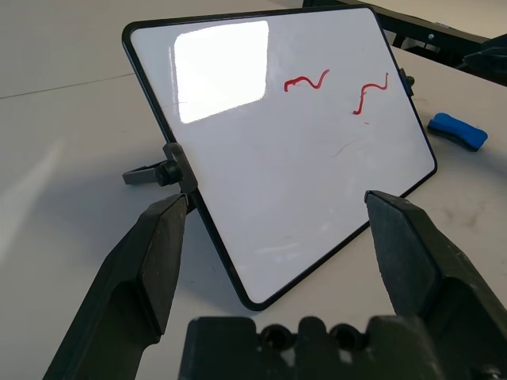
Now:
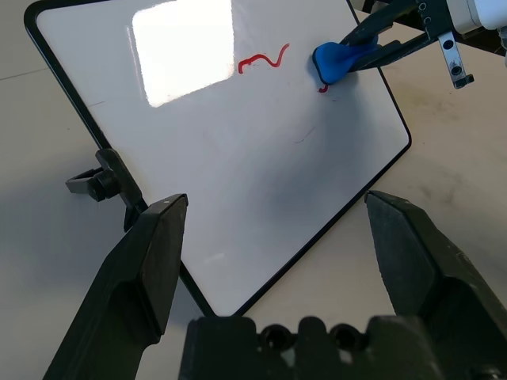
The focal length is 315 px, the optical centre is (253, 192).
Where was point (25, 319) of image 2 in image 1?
[83, 286]
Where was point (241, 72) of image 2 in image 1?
[286, 90]
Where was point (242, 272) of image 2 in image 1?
[274, 265]
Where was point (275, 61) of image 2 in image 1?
[316, 83]
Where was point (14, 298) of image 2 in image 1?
[75, 268]
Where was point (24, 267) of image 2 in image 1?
[84, 243]
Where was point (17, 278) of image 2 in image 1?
[77, 251]
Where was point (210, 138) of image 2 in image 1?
[256, 143]
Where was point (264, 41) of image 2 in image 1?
[308, 66]
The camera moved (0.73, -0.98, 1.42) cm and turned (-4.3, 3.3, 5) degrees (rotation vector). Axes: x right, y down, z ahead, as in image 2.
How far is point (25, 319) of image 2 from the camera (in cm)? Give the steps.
In image 1: (83, 286)
Lens distortion: small
With the camera's turn undone = (83, 286) rotated by (4.3, -3.3, -5) degrees = (71, 279)
Parallax in x = 71 - 25 = 46 px
Pixels from centre = 71 - 253 = -182 px
Depth = (focal length * move right - pixels from centre * move ahead) / parallax = (315 * 0.73 - (-182) * 1.42) / 46 = (229.95 - (-258.44)) / 46 = 488.39 / 46 = 10.6 cm
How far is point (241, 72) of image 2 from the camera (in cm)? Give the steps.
In image 1: (286, 90)
Lens distortion: small
With the camera's turn undone = (286, 90) rotated by (4.3, -3.3, -5) degrees = (258, 62)
Parallax in x = 258 - 241 = 17 px
Pixels from centre = 258 - 253 = 5 px
Depth = (focal length * move right - pixels from centre * move ahead) / parallax = (315 * 0.73 - 5 * 1.42) / 17 = (229.95 - 7.1) / 17 = 222.85 / 17 = 13.1 cm
